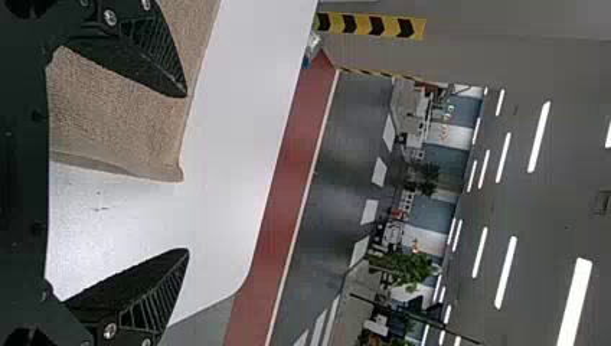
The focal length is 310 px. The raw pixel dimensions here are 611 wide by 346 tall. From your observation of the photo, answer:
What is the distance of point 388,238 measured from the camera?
895.3 centimetres

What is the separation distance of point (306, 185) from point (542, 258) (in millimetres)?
3450

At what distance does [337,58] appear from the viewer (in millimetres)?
2641

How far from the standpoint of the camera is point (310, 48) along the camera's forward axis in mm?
2052

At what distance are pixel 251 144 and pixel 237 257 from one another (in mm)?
163

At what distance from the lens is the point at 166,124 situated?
0.269 meters

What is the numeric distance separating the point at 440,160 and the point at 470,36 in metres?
11.815

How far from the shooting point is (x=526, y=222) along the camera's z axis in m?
5.075

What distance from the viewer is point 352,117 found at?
13.469 ft

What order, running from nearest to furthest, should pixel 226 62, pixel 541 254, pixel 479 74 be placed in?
pixel 226 62, pixel 479 74, pixel 541 254

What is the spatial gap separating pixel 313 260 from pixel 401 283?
521.0 centimetres

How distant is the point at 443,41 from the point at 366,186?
433.8cm

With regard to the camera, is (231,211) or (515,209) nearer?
(231,211)

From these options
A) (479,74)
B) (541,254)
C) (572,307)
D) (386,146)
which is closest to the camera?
(479,74)

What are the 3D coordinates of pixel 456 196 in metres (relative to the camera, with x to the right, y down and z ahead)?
(5.943, 1.023, 12.702)

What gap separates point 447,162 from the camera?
12.724 metres

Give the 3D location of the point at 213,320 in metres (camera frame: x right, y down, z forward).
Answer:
(-0.591, 0.916, 1.912)

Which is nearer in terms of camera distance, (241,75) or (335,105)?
(241,75)

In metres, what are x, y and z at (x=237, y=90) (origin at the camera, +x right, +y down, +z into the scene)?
(-0.085, -0.095, 0.363)

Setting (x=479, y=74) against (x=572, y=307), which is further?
(x=572, y=307)

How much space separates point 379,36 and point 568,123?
4.032 metres

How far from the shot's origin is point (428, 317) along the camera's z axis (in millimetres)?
5712

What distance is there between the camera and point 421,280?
8.577 meters
